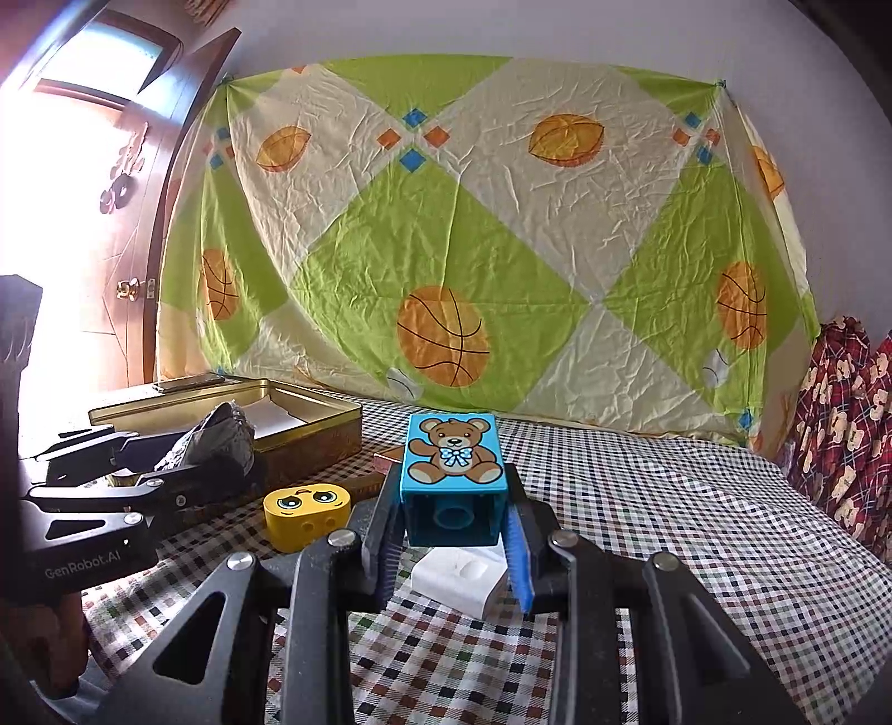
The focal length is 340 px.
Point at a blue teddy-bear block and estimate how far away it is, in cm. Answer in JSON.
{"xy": [453, 484], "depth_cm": 9.4}
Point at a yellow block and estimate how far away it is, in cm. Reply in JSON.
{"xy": [301, 515], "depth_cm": 18.8}
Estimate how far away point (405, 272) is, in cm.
53.3
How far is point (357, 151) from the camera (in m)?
0.510
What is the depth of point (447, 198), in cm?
50.3
